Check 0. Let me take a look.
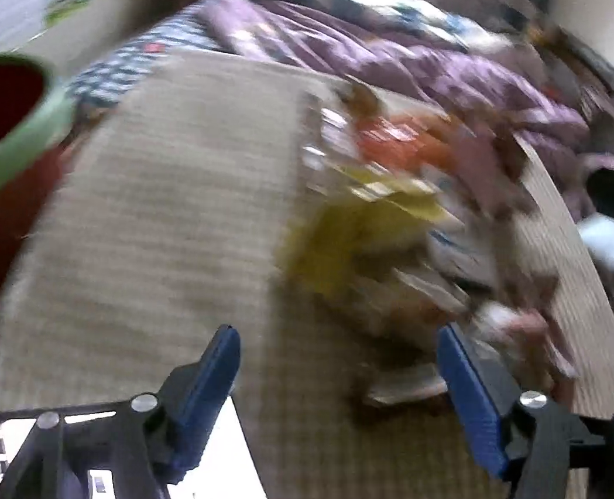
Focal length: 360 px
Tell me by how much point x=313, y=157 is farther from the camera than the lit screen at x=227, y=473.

13.4 centimetres

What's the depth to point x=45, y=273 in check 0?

18.0 centimetres

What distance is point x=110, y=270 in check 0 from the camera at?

19.5 centimetres

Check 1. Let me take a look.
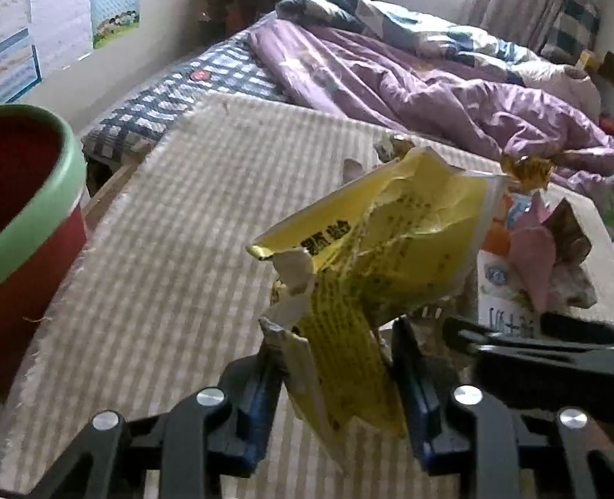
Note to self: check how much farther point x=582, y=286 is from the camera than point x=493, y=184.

8.9 centimetres

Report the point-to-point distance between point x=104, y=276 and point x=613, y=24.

304.5 centimetres

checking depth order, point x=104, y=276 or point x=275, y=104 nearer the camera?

point x=104, y=276

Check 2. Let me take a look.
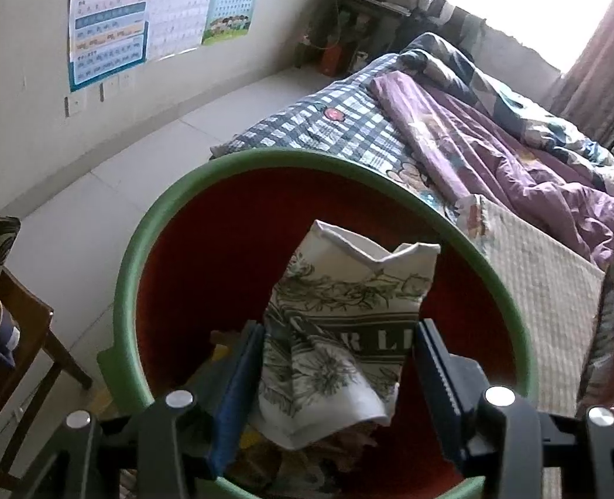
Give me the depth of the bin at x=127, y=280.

15.3 centimetres

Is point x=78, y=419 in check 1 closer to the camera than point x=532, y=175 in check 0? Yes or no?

yes

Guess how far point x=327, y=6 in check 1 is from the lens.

138.8 centimetres

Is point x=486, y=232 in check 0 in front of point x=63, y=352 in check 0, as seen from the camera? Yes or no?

no

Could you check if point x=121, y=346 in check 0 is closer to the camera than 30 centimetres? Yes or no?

yes

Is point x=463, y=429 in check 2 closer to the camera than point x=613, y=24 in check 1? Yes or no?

yes

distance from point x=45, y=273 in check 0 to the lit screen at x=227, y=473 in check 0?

15.6 centimetres

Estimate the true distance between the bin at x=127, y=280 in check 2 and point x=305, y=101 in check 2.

110.3 centimetres

